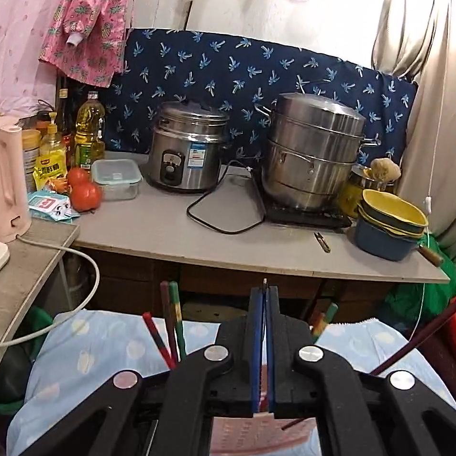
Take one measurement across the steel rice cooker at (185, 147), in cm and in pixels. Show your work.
Actual size ≈ 22.5 cm
Edge pixels: (151, 141), (223, 154)
Apparent size = √((223 − 151)² + (154 − 141)²) = 73 px
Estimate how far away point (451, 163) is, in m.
1.05
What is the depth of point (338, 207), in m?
0.97
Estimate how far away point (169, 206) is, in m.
0.81
